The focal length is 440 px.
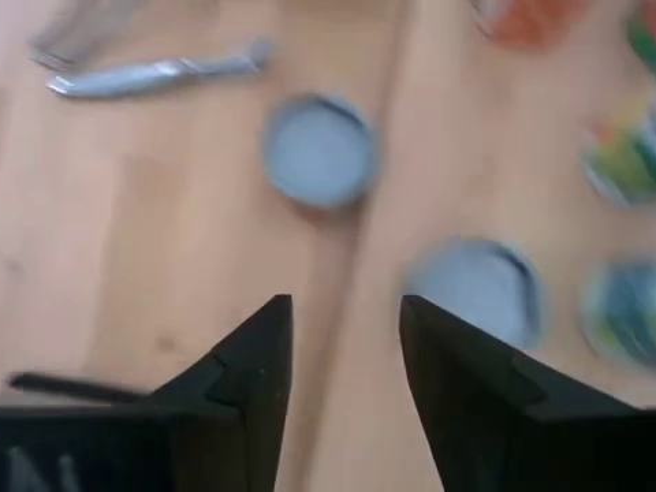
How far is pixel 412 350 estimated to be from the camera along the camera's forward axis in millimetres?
98

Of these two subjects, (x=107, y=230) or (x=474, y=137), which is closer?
(x=474, y=137)

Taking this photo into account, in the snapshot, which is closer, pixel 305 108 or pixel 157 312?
pixel 305 108

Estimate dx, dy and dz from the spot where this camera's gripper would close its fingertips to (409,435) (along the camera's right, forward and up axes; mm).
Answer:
(38, 129, -82)

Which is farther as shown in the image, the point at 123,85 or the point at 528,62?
the point at 123,85

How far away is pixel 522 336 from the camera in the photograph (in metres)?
0.219

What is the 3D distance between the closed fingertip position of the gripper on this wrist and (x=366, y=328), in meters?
0.141

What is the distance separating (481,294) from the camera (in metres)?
0.226

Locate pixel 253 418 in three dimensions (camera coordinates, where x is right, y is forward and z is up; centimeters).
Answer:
(-1.1, 6.6, -2.6)

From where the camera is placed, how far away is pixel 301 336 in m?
0.290

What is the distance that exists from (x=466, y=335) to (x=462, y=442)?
0.019 meters

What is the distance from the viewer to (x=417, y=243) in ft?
0.837

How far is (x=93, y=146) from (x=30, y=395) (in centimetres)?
17.1

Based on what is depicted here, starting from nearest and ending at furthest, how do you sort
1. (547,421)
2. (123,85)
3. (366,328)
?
(547,421) < (366,328) < (123,85)

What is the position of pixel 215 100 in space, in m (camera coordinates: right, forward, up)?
(-0.081, 0.314, 0.104)

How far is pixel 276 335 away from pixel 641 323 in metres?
0.186

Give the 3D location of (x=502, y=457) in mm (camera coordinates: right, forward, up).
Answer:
(25, 64, -30)

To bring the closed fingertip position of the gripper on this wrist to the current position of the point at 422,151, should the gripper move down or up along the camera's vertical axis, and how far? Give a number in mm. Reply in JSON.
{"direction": "up", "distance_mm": 74}

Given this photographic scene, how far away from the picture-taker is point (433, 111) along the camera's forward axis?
10.55 inches

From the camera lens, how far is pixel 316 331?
0.291m

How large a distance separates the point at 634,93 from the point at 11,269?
41.6cm

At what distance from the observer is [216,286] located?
0.965 feet

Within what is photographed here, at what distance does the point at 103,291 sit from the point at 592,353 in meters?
0.300

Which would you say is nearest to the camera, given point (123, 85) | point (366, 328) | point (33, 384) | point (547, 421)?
point (547, 421)

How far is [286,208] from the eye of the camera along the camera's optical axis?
30.3 centimetres

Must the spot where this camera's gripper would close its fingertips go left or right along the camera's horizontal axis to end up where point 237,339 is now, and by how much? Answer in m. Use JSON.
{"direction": "left", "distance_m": 0.021}

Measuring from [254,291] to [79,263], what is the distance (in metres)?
0.122
